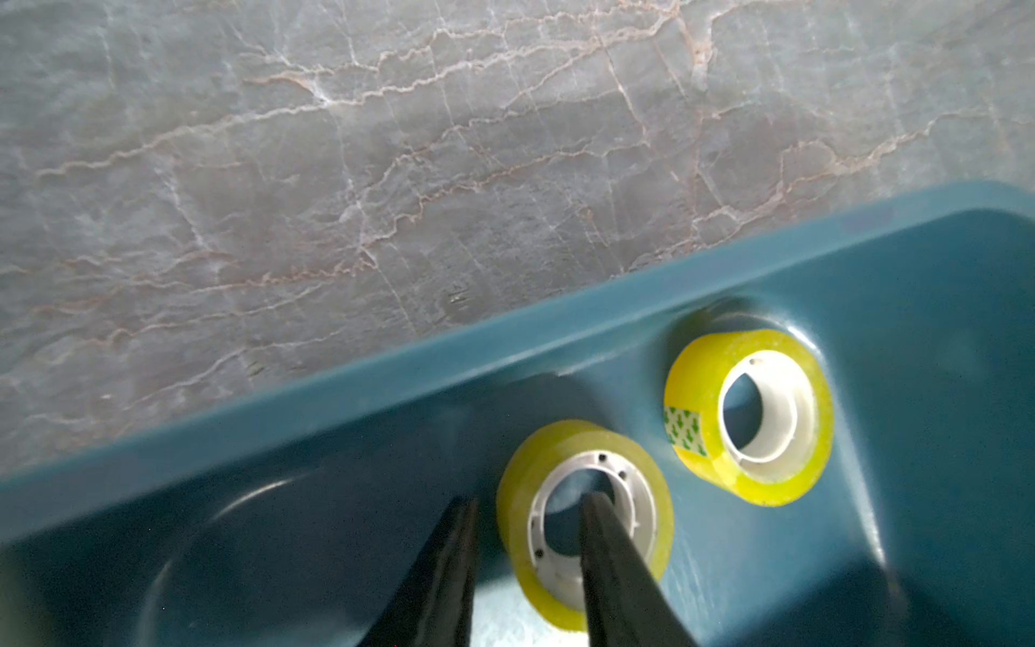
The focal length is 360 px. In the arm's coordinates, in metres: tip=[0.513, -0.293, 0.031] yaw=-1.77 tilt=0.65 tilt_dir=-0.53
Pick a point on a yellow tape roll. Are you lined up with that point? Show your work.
Yellow tape roll: pixel (771, 470)
Spot straight below the gripper: (521, 518)
Gap right in the image ≈ 0.078 m
Gap up in the image ≈ 0.008 m
Image right, in the arm's axes = (cos(yaw), sin(yaw)) = (cos(-1.77), sin(-1.77)) = (-0.198, -0.980)
Image up, in the arm's axes = (-sin(yaw), cos(yaw)) = (0.980, -0.198)
Move = gap right * image right + gap up * image up = 0.078 * (-0.198, -0.980) + 0.008 * (0.980, -0.198) = (-0.008, -0.078) m
Target = tip + move = (0.513, -0.293) + (-0.008, -0.078) = (0.505, -0.371) m
Distance to move = sqrt((-0.008)^2 + (-0.078)^2) = 0.078 m
Lined up (within 0.02 m)? 0.078 >= 0.02, so no
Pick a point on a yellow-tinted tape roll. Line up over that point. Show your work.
Yellow-tinted tape roll: pixel (569, 439)
Spot straight below the gripper: (521, 518)
Gap right in the image ≈ 0.011 m
Gap up in the image ≈ 0.020 m
Image right, in the arm's axes = (cos(yaw), sin(yaw)) = (cos(-1.77), sin(-1.77)) = (-0.198, -0.980)
Image up, in the arm's axes = (-sin(yaw), cos(yaw)) = (0.980, -0.198)
Move = gap right * image right + gap up * image up = 0.011 * (-0.198, -0.980) + 0.020 * (0.980, -0.198) = (0.017, -0.015) m
Target = tip + move = (0.513, -0.293) + (0.017, -0.015) = (0.530, -0.308) m
Distance to move = sqrt(0.017^2 + (-0.015)^2) = 0.023 m
Lined up before the move (within 0.02 m)? 0.023 >= 0.02, so no
